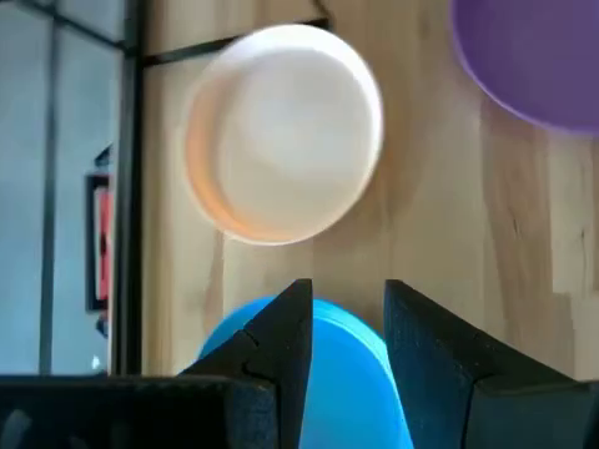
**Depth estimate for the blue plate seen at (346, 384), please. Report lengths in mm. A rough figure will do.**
317 mm

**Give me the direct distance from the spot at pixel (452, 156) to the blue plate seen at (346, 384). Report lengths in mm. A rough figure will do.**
195 mm

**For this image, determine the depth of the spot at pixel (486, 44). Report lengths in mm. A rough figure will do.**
281 mm

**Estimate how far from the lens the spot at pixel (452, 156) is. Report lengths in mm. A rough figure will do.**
301 mm

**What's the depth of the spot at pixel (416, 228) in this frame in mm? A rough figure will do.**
308 mm

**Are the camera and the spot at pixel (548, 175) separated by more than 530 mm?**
no

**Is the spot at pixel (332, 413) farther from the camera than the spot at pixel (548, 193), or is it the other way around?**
the spot at pixel (332, 413)

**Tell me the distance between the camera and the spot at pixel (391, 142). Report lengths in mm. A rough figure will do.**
319 mm

